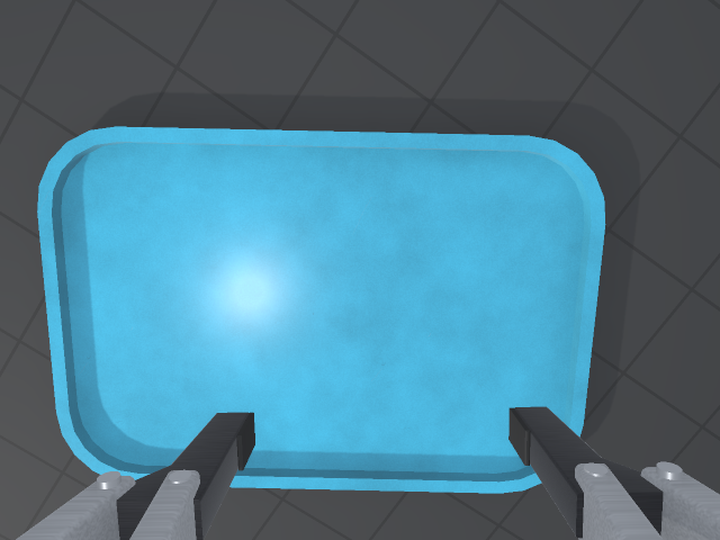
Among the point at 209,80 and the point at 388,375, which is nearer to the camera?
the point at 209,80

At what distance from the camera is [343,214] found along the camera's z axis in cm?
25.4

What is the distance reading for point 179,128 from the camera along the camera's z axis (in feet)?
0.785

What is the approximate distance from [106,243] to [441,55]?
19.5 centimetres

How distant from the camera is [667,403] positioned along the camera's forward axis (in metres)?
0.275

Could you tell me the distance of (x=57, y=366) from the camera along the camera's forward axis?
0.261 meters

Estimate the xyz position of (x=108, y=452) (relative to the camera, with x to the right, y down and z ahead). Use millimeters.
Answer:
(-141, 103, 279)

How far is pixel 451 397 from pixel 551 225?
0.348 feet

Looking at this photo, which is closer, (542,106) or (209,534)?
(542,106)

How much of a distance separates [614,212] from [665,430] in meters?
0.128

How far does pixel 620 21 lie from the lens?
24.0 cm

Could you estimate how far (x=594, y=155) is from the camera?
0.251 metres

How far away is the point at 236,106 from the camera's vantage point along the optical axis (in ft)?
0.813

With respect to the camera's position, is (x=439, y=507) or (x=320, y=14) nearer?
(x=320, y=14)

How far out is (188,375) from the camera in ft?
0.886

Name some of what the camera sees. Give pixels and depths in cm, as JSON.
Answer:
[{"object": "tray", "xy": [320, 299], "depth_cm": 26.2}]

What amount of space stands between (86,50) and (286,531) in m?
0.281

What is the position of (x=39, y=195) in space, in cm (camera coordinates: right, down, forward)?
(-15.9, -3.7, 24.5)
